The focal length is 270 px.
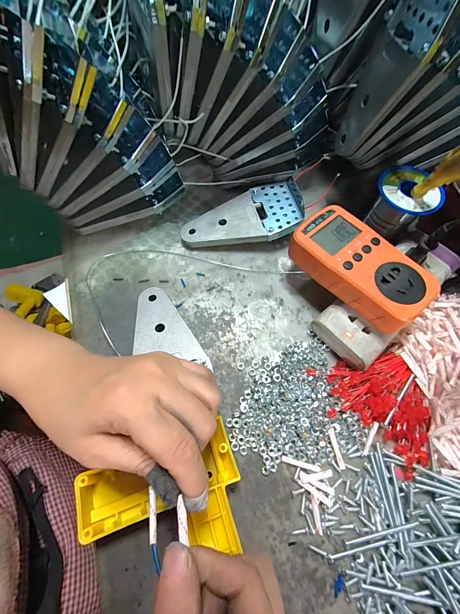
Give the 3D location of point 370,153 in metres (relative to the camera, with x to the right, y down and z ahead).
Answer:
(0.150, -0.164, 0.290)

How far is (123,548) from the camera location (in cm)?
20.5

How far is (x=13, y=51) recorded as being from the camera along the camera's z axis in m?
0.214

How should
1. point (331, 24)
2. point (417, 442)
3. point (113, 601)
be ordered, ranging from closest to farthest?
point (113, 601), point (417, 442), point (331, 24)

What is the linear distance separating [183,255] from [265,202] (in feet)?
0.370

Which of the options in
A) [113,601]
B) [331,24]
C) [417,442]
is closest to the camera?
[113,601]

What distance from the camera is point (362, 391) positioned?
0.800 ft

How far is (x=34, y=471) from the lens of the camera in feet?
0.960

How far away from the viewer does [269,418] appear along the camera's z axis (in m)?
0.236

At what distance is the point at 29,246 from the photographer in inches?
49.31

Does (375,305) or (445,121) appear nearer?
(375,305)

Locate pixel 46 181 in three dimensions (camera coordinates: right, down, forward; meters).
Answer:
(-0.175, -0.120, 0.260)

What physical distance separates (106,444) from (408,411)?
235mm

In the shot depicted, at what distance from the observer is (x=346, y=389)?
9.65 inches

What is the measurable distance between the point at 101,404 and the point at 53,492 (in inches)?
9.55

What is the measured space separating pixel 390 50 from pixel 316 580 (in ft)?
1.382

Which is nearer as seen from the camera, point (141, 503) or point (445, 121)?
point (141, 503)

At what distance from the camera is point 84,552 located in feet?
0.885

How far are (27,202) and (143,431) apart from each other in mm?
1480

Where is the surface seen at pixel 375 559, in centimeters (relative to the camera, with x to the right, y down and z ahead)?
(11.0, 19.1, 20.5)

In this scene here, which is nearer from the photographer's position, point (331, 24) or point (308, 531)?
point (308, 531)

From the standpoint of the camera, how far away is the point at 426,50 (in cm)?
19.7

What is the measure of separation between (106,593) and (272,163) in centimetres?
42.3
